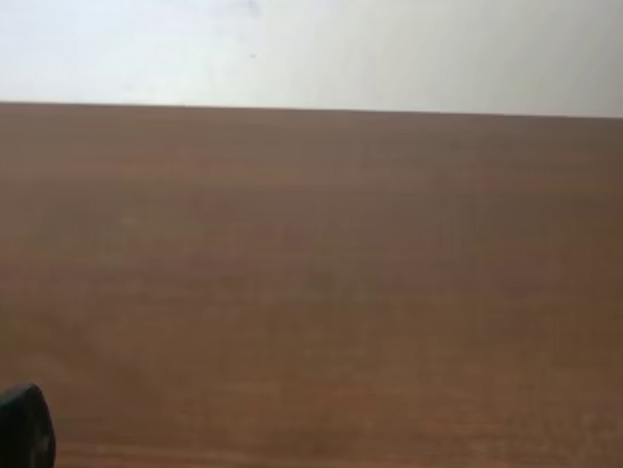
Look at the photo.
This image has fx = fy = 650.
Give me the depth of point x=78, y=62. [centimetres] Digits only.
60.9
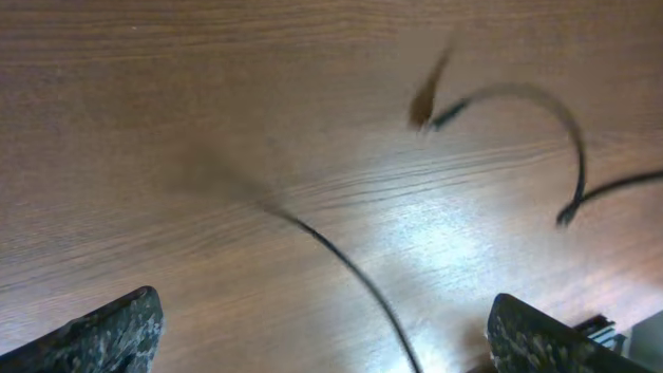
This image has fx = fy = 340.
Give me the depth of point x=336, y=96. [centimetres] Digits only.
32.9
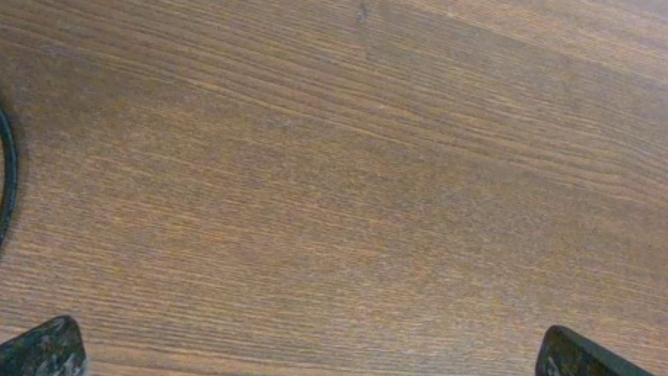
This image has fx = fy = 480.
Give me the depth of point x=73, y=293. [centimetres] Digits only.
22.3
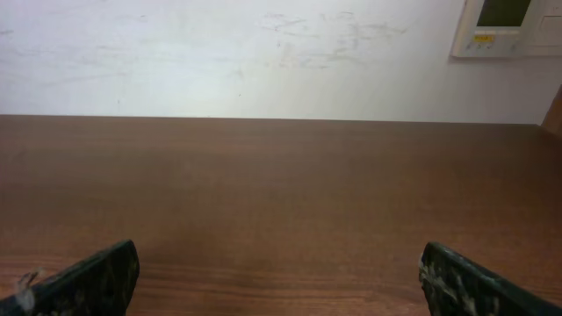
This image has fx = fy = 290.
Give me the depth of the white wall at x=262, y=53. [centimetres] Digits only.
55.6
